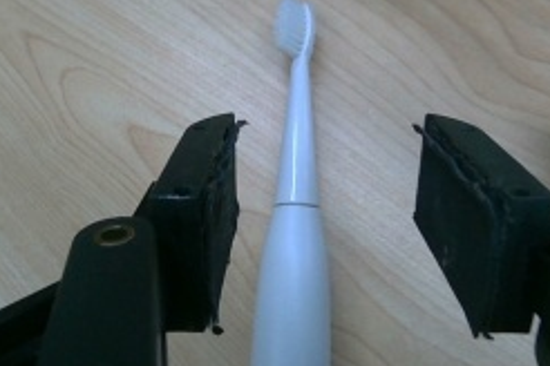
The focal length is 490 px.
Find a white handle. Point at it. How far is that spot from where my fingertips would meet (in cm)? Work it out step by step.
Where the fingertips would meet: pixel (326, 148), depth ≈ 11.2 cm
White handle: pixel (294, 302), depth ≈ 14.7 cm
Ahead = object depth − fingertip depth = 14.7 − 11.2 = 3.5 cm
Right of the fingertips ≈ -0.7 cm
Down from the fingertips ≈ 4.9 cm
Distance = √(ahead² + right² + down²) = √(3.5² + (-0.7)² + 4.9²) = 6.1 cm
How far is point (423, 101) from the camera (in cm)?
18.9
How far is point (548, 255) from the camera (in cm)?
6.9
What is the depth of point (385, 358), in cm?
15.9
